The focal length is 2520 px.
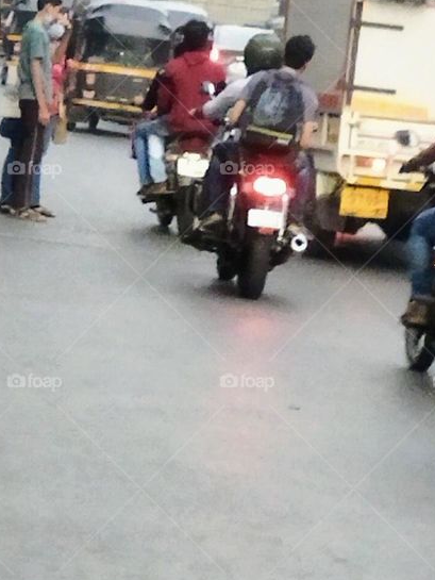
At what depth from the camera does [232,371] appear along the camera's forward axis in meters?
12.7

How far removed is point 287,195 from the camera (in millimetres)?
16429

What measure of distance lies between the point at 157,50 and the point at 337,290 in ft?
54.1

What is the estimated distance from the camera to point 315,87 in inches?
843

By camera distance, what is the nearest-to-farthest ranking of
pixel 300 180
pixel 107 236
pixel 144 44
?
pixel 300 180
pixel 107 236
pixel 144 44

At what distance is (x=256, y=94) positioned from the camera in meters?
16.4

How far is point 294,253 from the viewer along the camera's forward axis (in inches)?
707

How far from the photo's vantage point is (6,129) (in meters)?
19.7

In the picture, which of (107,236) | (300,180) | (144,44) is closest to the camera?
(300,180)

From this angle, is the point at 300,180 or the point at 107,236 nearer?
the point at 300,180

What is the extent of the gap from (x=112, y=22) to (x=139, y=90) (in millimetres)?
1022

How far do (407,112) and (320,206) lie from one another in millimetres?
1055

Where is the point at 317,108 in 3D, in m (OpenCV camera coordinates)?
(0.68, -1.23, 17.08)

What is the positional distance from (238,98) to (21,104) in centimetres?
350

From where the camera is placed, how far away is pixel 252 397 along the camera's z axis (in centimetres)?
1192

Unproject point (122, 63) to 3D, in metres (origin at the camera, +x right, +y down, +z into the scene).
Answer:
(-1.29, -3.08, 34.26)

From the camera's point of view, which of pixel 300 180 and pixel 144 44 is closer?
pixel 300 180

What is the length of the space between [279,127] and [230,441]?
6.09 m

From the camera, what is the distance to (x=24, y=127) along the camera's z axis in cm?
1963

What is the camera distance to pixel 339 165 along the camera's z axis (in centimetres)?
2031

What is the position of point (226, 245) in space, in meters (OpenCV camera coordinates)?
(0.06, -0.30, 16.83)

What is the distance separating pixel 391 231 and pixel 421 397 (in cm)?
933
